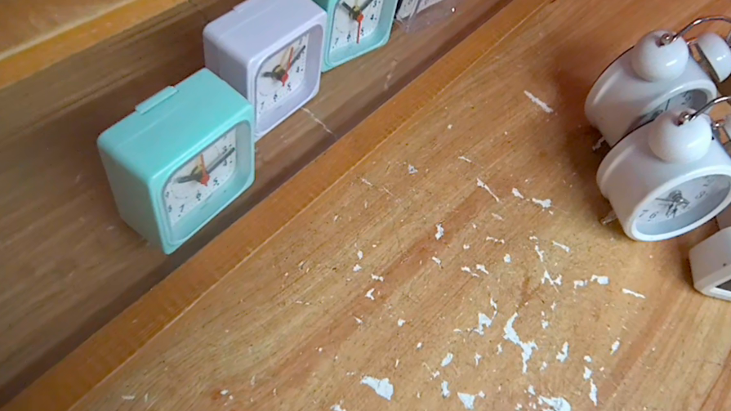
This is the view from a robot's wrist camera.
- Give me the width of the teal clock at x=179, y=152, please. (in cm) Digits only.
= 7.4
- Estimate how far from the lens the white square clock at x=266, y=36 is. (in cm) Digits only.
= 27.3
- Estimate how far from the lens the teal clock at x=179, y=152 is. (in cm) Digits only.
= 23.0
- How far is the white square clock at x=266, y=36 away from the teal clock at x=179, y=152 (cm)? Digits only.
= 7.7
